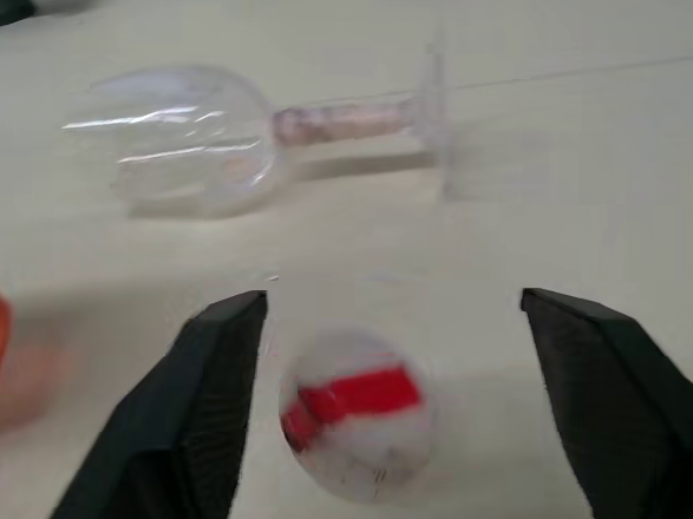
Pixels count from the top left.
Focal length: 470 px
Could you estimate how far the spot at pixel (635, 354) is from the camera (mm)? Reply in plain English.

Measured from the camera, the spot at pixel (635, 354) is 69 millimetres away.

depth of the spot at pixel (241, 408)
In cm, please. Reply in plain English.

The distance from the camera to the spot at pixel (241, 408) is 8.0 centimetres.

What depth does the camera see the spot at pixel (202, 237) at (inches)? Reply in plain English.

From the lens, the spot at pixel (202, 237) is about 9.1 inches away.

